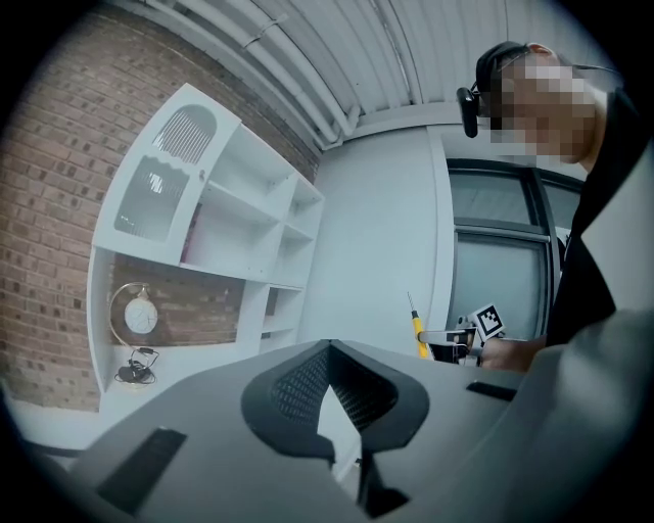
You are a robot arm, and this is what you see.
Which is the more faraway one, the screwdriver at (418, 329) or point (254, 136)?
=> point (254, 136)
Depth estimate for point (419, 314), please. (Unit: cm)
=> 77.2
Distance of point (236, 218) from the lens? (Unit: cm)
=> 80.1
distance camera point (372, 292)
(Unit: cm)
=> 93.9
